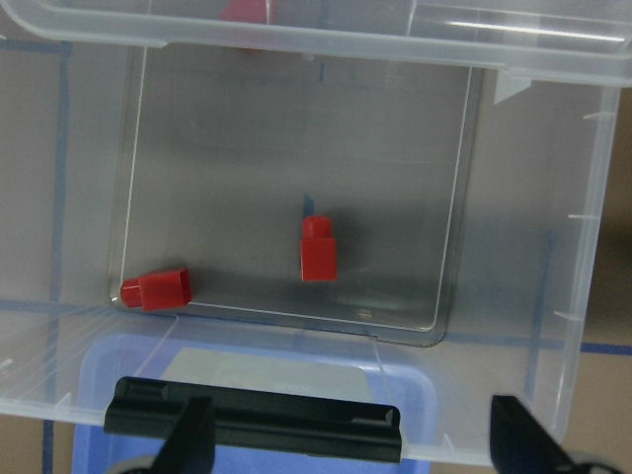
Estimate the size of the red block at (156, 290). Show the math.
Actual size ≈ 5.7 cm
Edges: (122, 296), (190, 286)
Size in pixels = √((190 − 122)² + (296 − 286)²) = 69 px
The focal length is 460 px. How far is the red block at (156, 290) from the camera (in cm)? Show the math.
Depth = focal length × actual size / size in pixels = 460 × 5.7 / 69 = 38.0 cm
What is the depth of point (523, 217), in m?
0.424
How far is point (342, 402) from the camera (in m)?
0.278
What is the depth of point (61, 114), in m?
0.398
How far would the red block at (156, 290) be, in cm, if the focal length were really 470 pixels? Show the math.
Depth = focal length × actual size / size in pixels = 470 × 5.7 / 69 = 38.8 cm
